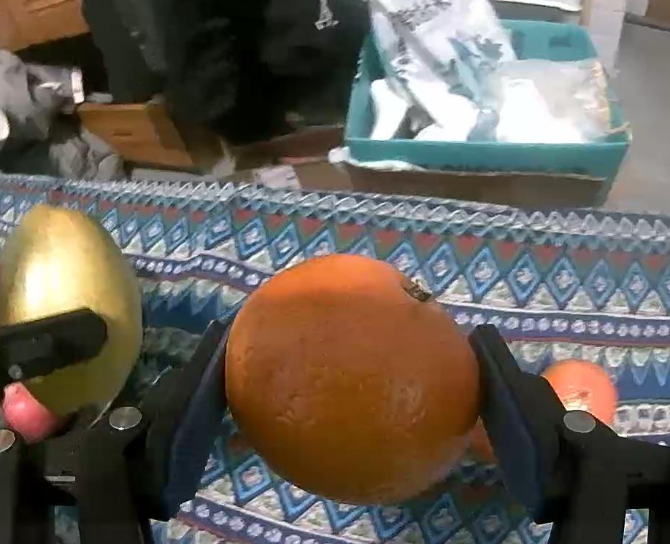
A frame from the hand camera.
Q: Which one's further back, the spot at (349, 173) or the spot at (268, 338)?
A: the spot at (349, 173)
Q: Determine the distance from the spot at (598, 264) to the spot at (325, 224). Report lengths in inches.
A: 10.1 in
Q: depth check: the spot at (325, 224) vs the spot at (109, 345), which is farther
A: the spot at (325, 224)
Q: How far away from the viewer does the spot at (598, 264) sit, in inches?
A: 13.8 in
